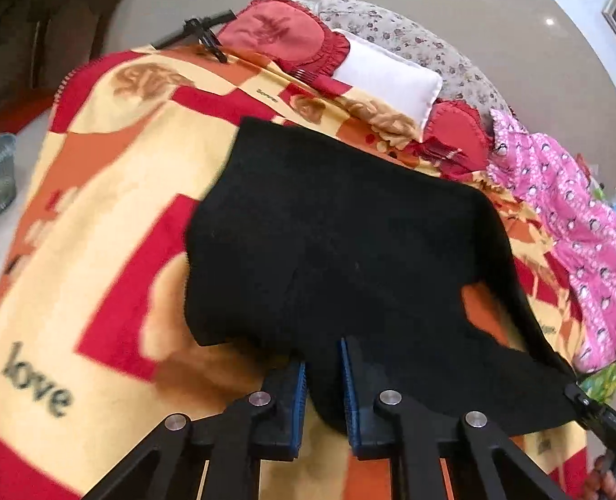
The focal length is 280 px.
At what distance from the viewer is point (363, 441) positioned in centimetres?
6.1

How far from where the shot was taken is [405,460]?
4.9 centimetres

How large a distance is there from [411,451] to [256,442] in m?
0.041

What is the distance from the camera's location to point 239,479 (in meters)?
0.046

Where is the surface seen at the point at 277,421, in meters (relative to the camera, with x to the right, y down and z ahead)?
(-0.009, 0.048, 0.069)

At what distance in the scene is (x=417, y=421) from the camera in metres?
0.063

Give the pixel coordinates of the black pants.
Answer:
(342, 244)

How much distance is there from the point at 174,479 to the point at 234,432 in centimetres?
2.2

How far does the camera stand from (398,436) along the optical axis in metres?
0.060

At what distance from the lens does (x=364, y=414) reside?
0.068 m

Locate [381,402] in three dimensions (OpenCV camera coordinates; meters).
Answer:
(0.021, 0.043, 0.069)

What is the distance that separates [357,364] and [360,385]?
0.012 meters

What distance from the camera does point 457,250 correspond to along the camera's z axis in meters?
0.226

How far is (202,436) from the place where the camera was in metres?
0.062
